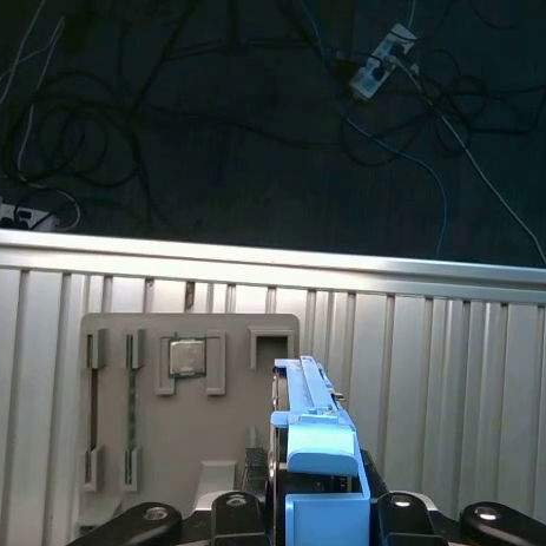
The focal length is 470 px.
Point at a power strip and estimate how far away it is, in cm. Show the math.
Location: (399, 40)
Endpoints: (355, 96), (408, 29)
Size in the image = sqrt((408 - 355)^2 + (96 - 29)^2) = 85 px
Actual size ≈ 25.4 cm
Depth = focal length * actual size / size in the image = 470 * 25.4 / 85 = 140.4 cm
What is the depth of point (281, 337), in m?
0.44
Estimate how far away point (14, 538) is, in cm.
43.9
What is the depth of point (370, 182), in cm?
132.9
